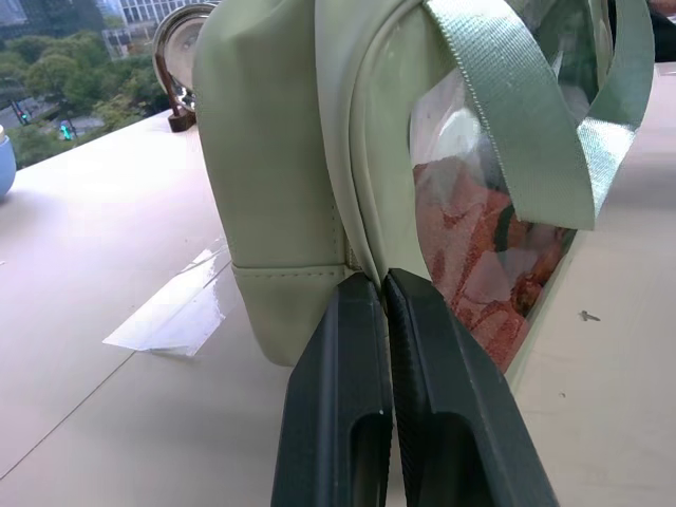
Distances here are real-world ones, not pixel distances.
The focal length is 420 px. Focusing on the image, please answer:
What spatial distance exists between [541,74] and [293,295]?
0.295ft

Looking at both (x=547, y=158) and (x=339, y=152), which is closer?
(x=339, y=152)

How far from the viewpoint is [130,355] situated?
0.202 meters

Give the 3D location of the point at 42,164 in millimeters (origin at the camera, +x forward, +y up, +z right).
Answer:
(509, 112, -367)

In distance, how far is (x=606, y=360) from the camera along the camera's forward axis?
6.75 inches

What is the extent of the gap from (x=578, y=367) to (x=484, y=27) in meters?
0.139

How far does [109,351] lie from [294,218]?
0.152 m

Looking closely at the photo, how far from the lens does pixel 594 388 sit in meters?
0.161

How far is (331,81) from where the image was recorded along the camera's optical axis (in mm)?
90

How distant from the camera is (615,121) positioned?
0.173 meters

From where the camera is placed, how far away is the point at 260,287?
0.403 ft

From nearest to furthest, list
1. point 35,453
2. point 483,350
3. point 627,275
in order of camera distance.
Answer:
1. point 483,350
2. point 35,453
3. point 627,275

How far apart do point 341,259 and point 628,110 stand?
153 mm

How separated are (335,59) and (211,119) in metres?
0.041

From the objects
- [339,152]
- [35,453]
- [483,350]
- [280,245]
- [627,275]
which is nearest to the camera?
[483,350]

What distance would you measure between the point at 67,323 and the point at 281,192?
0.613 feet

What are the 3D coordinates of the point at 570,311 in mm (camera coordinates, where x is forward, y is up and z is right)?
(197, -27, 111)

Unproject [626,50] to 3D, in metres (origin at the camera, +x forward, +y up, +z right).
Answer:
(0.179, 0.089, 0.126)

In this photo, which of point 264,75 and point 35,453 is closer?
point 264,75

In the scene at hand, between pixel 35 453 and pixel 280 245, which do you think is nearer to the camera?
pixel 280 245

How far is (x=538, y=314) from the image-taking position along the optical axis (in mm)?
188

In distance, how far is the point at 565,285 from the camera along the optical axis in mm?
213

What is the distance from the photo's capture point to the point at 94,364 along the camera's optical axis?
19.9cm
